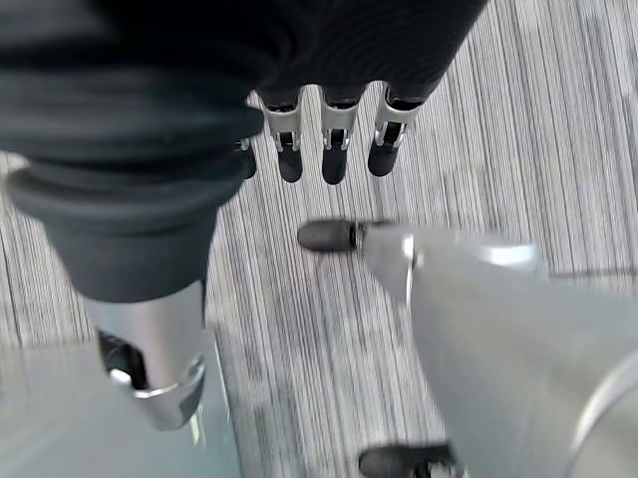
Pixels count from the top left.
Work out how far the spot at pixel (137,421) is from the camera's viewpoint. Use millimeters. About 352 mm
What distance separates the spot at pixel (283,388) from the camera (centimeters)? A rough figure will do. About 60 cm
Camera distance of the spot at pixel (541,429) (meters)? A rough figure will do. About 0.08 m
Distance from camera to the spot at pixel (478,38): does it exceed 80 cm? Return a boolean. False
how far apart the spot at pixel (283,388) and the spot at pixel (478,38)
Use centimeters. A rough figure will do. About 72 cm
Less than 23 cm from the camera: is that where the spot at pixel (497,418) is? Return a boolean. True
